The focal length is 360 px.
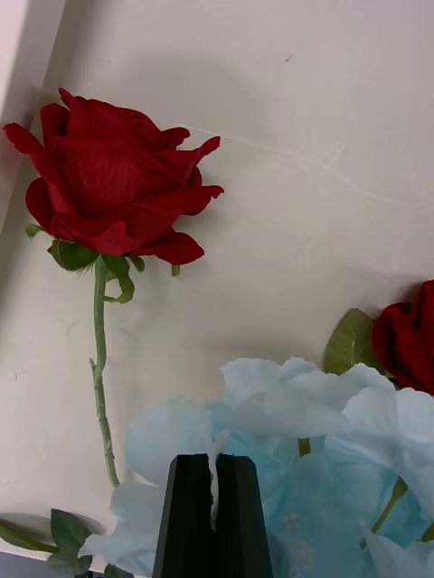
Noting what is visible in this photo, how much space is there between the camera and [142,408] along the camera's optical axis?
26.0 centimetres

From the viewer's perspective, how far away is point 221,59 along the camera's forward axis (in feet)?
0.545

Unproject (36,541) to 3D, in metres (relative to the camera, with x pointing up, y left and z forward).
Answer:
(-0.235, 0.165, 0.325)

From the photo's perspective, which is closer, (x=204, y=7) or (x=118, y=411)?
(x=204, y=7)

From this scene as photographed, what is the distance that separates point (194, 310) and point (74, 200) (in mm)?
111

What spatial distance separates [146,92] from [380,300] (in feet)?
0.597

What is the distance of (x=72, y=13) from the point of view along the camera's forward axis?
15.6 cm

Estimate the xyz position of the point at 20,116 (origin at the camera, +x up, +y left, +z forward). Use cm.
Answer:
(7.6, 8.5, 15.4)

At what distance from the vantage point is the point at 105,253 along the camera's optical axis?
5.67 inches

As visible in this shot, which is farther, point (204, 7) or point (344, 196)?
point (344, 196)

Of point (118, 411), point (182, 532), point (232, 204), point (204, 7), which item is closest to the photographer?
point (182, 532)

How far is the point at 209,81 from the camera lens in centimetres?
17.0

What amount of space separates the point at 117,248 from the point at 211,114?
0.289ft

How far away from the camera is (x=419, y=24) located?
0.163m

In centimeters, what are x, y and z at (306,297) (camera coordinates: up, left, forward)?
(-0.5, -5.7, 22.4)

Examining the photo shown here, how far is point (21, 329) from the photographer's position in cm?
22.6

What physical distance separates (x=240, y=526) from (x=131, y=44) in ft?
0.631

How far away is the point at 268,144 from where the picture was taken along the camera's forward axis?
7.24 inches

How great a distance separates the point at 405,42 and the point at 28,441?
0.347 metres

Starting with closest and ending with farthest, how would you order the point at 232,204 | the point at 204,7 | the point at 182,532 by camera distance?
the point at 182,532, the point at 204,7, the point at 232,204

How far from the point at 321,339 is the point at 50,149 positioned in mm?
191

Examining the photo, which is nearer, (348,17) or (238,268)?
(348,17)

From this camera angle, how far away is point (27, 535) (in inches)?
12.68
